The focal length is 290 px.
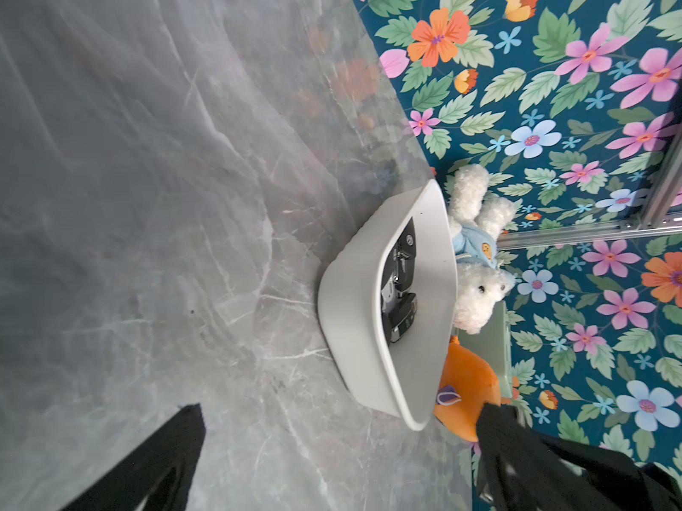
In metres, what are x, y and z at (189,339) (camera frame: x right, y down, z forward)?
(-0.080, 0.042, 0.153)

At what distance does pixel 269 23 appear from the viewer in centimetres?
22.7

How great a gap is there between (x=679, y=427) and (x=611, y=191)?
0.463 metres

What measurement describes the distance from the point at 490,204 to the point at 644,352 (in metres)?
0.458

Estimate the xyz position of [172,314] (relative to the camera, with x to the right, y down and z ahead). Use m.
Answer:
(-0.086, 0.028, 0.148)

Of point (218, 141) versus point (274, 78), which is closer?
point (218, 141)

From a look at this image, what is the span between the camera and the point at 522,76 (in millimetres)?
437

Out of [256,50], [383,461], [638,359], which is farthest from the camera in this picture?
[638,359]

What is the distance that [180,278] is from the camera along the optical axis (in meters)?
0.152

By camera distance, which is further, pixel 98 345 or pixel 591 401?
pixel 591 401

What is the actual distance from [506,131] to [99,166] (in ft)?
1.979

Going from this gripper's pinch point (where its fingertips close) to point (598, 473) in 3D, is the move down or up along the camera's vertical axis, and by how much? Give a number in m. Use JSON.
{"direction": "down", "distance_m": 0.073}

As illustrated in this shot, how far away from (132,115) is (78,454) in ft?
0.459

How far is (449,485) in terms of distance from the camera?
0.499 m

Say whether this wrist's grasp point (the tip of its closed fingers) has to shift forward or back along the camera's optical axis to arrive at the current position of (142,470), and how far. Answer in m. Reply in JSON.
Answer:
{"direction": "back", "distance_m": 0.026}

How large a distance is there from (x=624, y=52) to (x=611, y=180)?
0.302 meters

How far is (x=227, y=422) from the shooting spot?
167mm

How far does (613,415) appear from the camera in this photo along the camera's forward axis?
23.98 inches

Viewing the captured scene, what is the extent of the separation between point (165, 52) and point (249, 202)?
86mm

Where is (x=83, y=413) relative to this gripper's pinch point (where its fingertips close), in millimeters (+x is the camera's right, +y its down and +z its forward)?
(-105, 9, 21)

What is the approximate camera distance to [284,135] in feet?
0.749

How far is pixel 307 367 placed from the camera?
226 millimetres

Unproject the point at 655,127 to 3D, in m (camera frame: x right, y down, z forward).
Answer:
(0.533, -0.202, 0.473)

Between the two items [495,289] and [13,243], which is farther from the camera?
[495,289]

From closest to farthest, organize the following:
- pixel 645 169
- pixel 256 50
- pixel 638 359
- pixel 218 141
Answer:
pixel 218 141 → pixel 256 50 → pixel 645 169 → pixel 638 359

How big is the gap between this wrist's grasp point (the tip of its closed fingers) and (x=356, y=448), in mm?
214

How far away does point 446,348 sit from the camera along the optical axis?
0.323 metres
